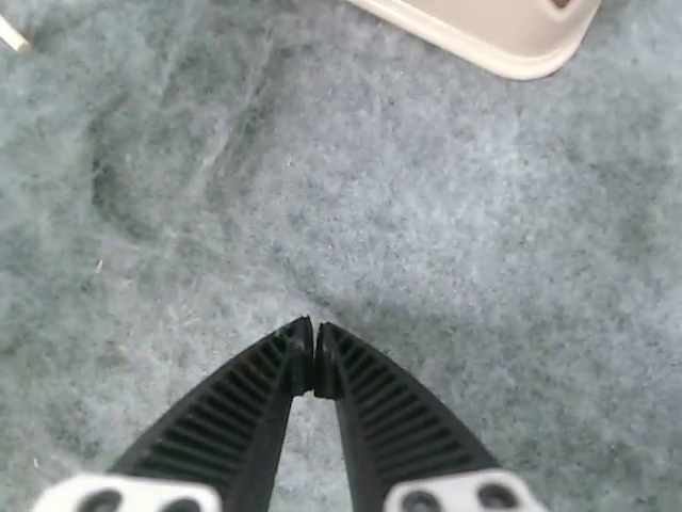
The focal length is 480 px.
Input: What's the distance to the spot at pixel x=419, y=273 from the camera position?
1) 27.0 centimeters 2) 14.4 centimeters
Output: 2
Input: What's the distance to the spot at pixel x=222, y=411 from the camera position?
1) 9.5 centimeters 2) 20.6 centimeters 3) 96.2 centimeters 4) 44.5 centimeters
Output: 1
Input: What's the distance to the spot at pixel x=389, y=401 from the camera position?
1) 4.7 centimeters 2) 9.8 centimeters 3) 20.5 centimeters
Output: 2
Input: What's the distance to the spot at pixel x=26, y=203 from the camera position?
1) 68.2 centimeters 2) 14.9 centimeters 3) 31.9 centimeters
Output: 2
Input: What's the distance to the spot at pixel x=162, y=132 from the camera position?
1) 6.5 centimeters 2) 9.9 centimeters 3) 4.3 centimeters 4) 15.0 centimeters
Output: 4
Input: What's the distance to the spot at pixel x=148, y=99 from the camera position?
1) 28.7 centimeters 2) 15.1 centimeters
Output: 2
